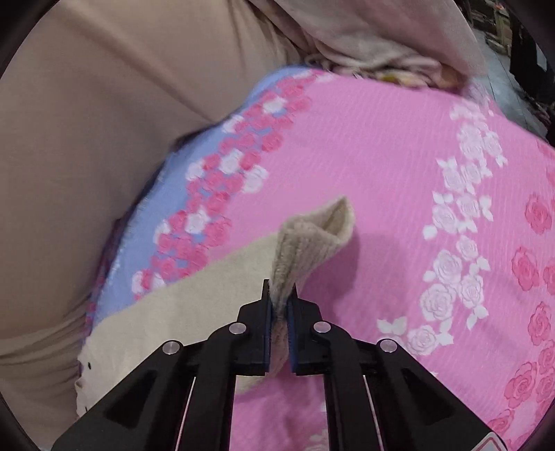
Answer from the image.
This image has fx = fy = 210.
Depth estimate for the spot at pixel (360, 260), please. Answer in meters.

approximately 0.15 m

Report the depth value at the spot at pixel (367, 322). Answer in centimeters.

approximately 13 cm

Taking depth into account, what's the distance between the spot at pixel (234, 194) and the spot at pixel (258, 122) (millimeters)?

approximately 121 mm

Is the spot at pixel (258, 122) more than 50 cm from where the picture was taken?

no

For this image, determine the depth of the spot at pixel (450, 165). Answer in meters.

approximately 0.14 m

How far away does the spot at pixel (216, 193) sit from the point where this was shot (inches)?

approximately 10 in

